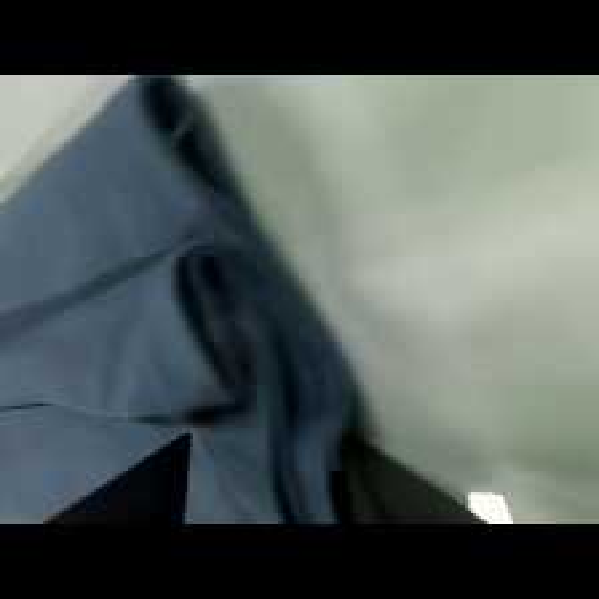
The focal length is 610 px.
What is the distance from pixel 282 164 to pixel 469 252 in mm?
51

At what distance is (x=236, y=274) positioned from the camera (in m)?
0.170

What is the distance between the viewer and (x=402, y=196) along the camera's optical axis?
0.439 feet

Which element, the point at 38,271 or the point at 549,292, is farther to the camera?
the point at 38,271

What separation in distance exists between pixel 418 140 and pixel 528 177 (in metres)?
0.023

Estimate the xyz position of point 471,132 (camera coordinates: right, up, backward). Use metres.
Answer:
(0.041, 0.039, -0.118)

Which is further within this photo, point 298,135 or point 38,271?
point 38,271

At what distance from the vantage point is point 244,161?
6.25 inches

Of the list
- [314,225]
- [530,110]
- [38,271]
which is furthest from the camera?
[38,271]

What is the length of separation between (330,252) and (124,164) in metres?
0.068

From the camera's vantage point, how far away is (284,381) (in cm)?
17.2

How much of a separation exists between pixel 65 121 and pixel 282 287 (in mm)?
95

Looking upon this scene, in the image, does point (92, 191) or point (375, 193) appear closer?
point (375, 193)

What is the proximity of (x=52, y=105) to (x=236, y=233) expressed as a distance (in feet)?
0.277

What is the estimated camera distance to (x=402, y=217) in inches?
5.36

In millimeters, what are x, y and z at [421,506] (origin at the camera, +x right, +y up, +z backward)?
(37, -40, -140)

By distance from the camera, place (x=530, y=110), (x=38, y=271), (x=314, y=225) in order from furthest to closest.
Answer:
(x=38, y=271), (x=314, y=225), (x=530, y=110)

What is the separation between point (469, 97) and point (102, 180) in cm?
11.1

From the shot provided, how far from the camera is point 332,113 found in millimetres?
136

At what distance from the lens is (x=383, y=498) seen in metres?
0.152

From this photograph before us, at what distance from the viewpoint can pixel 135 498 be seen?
0.464ft

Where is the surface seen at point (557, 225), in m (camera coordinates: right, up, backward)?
(0.056, 0.020, -0.116)

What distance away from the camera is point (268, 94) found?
14.5 cm
